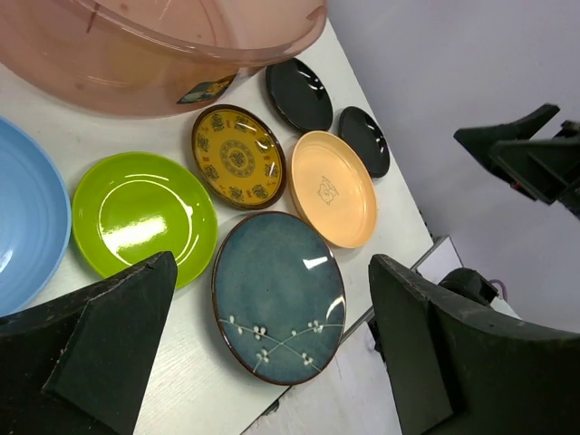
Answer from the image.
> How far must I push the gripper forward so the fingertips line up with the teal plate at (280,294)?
136 millimeters.
